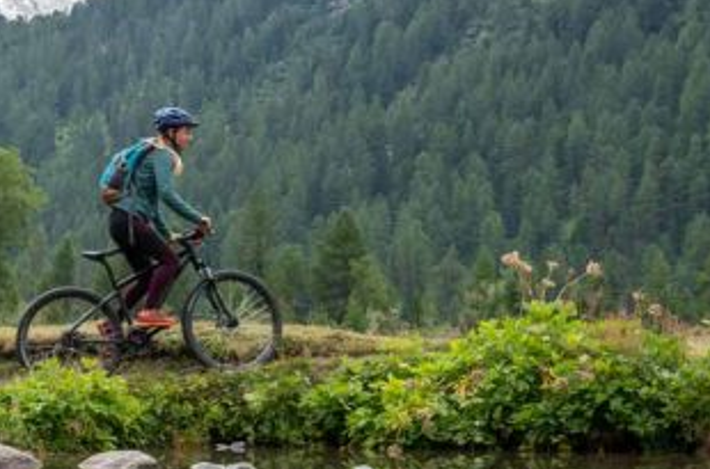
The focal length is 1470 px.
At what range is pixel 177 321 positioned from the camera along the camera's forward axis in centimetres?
1911

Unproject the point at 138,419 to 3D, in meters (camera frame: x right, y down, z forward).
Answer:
(-2.57, 2.21, 17.35)

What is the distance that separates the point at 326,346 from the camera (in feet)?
66.3

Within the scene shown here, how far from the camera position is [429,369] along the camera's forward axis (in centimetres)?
1754

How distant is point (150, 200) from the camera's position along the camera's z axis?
17.9 m

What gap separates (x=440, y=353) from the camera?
1826 centimetres

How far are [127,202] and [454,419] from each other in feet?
15.5

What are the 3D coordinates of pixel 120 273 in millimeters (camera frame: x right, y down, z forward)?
(-3278, 546, 20345)

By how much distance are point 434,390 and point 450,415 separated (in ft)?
1.47

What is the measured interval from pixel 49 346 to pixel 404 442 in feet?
17.5

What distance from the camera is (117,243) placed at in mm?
18320

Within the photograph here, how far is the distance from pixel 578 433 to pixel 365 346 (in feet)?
13.6

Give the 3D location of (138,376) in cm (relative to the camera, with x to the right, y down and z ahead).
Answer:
(-277, 182, 1863)

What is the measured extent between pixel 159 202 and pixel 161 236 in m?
0.43

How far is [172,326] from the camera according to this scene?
62.0 feet

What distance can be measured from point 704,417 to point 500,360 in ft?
7.66

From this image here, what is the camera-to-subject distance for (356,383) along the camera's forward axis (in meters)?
17.7

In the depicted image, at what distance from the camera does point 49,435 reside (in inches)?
671
